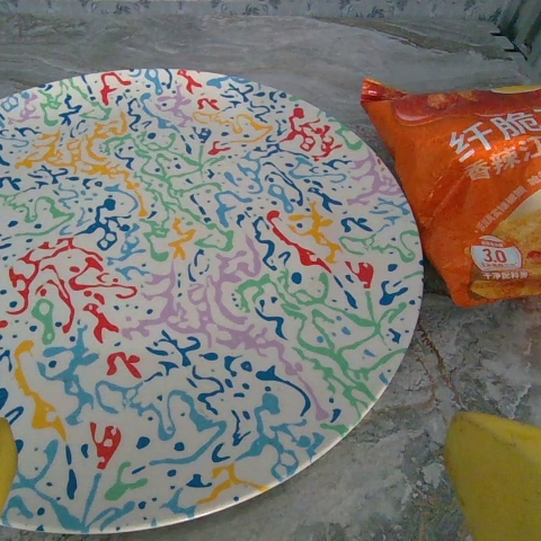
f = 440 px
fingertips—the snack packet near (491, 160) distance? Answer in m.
around 0.164 metres

